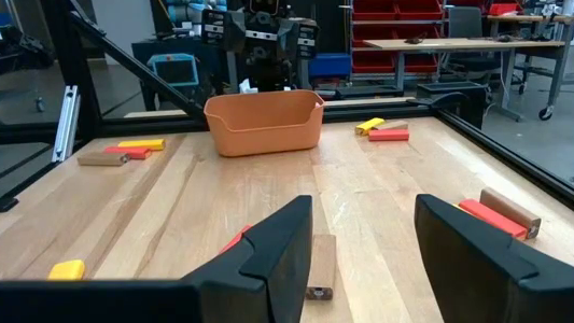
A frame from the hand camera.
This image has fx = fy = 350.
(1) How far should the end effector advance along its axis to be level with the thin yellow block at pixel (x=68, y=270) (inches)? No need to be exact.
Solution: ~6 in.
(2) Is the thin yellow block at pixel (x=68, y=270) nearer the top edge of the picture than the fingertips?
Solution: No.
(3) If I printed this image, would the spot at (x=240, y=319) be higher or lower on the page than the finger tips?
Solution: Lower.
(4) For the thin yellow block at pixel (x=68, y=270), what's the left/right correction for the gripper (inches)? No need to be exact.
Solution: Left by 10 in.
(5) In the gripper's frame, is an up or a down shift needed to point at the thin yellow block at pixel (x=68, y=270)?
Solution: Down.
